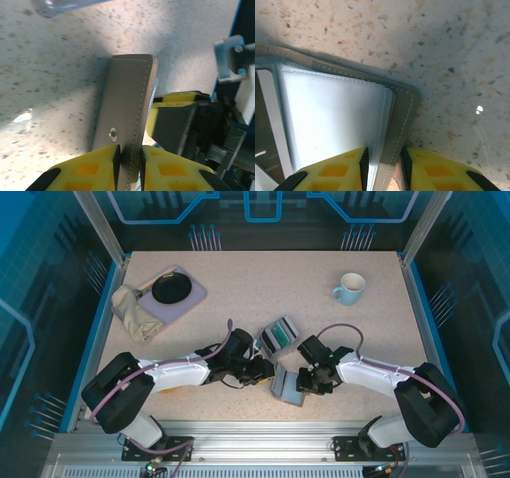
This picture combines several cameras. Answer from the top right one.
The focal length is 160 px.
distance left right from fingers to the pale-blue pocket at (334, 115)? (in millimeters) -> Left 29 millimeters.
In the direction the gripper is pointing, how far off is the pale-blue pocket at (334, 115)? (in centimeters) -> ~0.7 centimeters.
